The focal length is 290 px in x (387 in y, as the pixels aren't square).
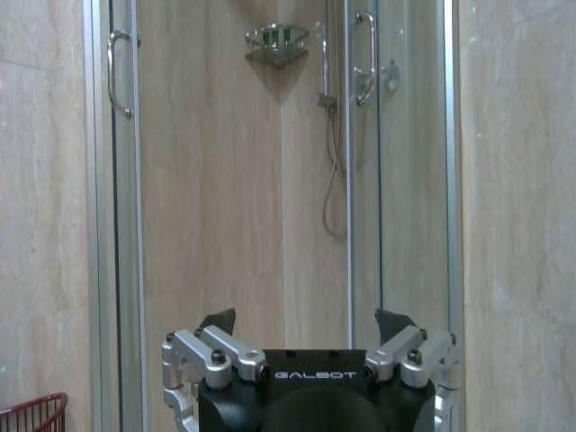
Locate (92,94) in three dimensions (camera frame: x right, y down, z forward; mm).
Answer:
(-692, -330, 1022)

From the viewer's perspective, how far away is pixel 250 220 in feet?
4.791

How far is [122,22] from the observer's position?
736mm

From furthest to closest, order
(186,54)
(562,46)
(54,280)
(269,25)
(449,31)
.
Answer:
1. (269,25)
2. (186,54)
3. (54,280)
4. (449,31)
5. (562,46)

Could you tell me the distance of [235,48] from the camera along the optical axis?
4.651ft

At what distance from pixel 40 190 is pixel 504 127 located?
4.634 ft

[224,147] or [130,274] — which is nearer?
[130,274]

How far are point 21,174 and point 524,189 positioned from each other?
4.846 ft

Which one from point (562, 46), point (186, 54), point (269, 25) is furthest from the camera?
point (269, 25)

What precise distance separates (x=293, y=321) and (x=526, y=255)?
0.966 meters

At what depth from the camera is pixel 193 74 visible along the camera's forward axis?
1.288 metres

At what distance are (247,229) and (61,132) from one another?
30.41 inches

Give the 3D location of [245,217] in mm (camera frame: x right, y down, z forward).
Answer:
(-219, -12, 1443)

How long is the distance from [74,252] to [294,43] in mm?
1147

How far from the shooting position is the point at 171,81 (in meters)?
1.225

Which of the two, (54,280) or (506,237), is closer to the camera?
(506,237)

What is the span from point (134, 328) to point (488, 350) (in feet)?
3.211

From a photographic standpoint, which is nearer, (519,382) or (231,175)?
(519,382)

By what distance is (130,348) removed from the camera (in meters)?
0.729

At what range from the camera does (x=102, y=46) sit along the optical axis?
97.1 cm

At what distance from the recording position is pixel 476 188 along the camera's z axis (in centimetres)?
84.9

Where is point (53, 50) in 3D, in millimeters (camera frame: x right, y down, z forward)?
(-791, -426, 979)

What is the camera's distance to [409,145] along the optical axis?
101.3 cm
